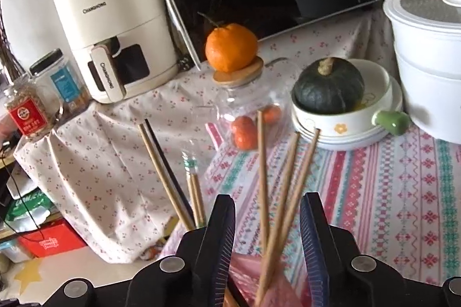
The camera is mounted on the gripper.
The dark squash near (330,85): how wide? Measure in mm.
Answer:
104
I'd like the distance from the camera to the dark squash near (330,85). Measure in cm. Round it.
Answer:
43
